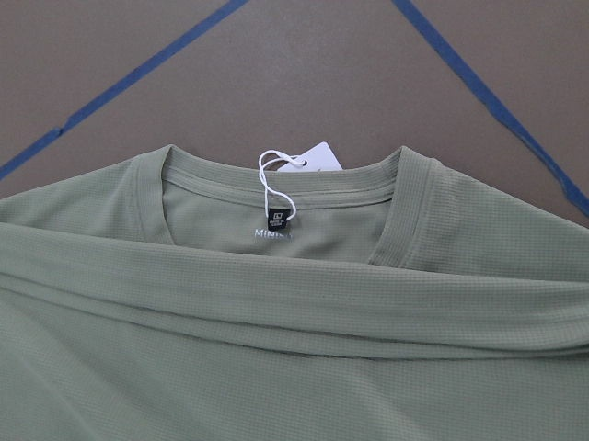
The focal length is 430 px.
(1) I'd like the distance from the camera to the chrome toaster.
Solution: I don't see a chrome toaster.
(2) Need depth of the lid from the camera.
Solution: I can't find the lid in this picture.
(3) What's the distance between the small black neck label seen at (277, 221) and pixel (338, 344)?
Solution: 8.8 cm
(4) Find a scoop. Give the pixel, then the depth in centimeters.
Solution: I don't see a scoop.
